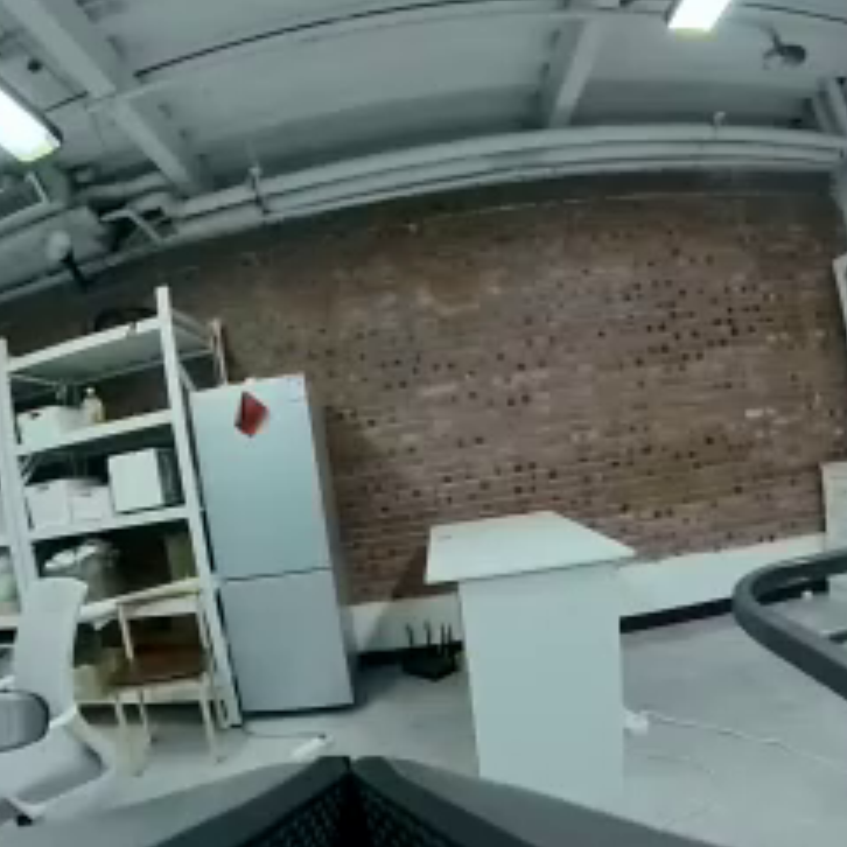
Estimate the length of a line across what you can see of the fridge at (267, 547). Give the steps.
Physical size ≈ 55.4 cm
Endpoints: (212, 555), (337, 538)
Size in the image = √((337 - 212)² + (555 - 538)²) = 126 px
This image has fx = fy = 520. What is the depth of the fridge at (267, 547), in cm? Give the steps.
Depth = focal length × physical size / size in the image = 520 × 55.4 / 126 = 228.6 cm
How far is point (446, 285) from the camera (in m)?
2.647
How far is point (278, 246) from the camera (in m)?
2.721
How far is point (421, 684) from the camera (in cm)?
246.4
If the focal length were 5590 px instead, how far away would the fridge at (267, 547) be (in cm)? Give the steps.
Depth = focal length × physical size / size in the image = 5590 × 55.4 / 126 = 2457.8 cm
